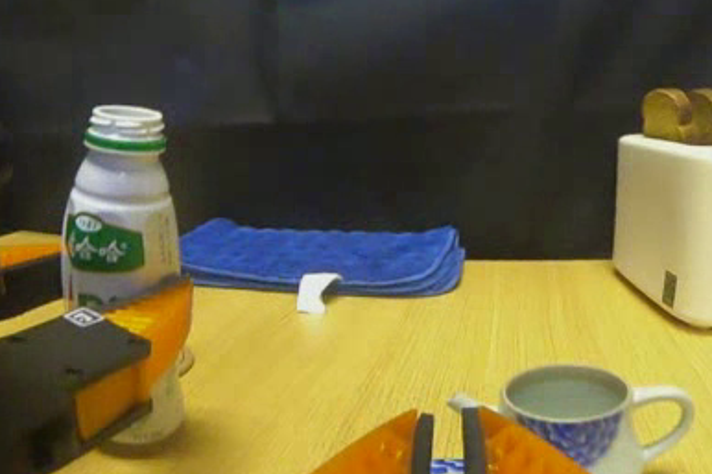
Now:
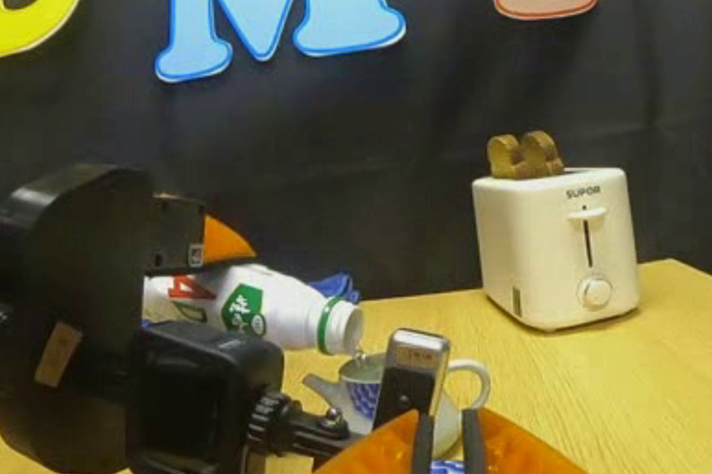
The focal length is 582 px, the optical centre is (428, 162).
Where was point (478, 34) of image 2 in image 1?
out of view
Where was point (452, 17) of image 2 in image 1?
out of view
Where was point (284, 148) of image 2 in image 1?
[401, 77]
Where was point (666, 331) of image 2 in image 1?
out of view
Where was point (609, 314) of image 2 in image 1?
out of view
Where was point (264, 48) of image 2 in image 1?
out of view
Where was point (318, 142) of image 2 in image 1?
[441, 74]
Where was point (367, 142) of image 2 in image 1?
[499, 80]
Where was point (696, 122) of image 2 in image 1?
out of view
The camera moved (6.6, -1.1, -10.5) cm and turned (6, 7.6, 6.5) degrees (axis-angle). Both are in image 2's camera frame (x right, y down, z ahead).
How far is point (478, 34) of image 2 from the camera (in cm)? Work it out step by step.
Same point in image 1: out of view, so can't triangulate
Depth by eye ≈ 78.7 cm
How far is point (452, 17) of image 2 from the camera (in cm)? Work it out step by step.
Same point in image 1: out of view, so can't triangulate
Depth by eye ≈ 78.3 cm
